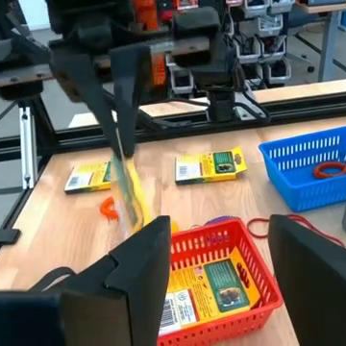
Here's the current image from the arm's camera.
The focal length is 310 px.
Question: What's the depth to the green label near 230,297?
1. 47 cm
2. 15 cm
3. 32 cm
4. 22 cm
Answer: 3.

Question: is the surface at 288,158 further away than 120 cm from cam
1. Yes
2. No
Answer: 2.

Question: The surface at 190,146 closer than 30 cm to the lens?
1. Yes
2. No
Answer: 2.

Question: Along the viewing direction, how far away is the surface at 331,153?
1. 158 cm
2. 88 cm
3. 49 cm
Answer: 3.

